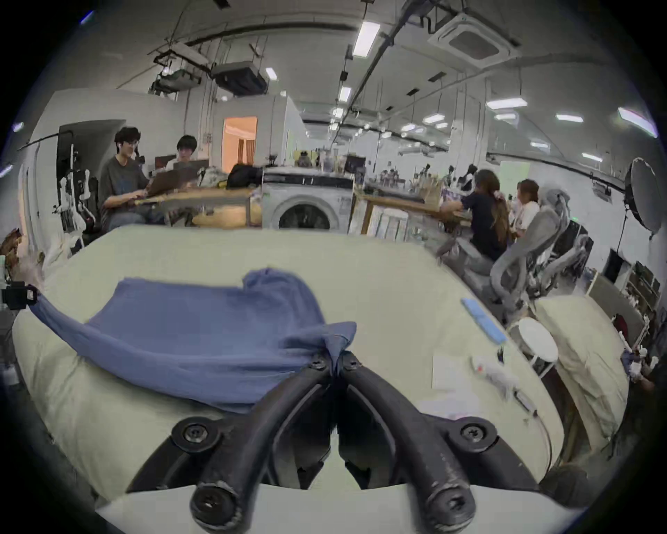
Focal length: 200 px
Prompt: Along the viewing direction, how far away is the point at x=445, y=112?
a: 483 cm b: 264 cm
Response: a

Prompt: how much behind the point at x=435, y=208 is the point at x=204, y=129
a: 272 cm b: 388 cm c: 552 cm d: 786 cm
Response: a

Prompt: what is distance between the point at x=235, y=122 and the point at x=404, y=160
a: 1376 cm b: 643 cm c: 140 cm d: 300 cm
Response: b

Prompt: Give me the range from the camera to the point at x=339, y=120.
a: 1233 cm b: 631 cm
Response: b

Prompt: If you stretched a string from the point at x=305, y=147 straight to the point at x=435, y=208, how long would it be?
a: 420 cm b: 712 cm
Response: b

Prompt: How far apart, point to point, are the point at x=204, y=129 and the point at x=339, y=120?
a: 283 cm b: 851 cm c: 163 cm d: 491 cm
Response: d

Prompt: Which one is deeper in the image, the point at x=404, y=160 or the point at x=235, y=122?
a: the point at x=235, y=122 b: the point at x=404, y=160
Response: b

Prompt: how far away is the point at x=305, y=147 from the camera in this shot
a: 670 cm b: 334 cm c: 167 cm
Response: a

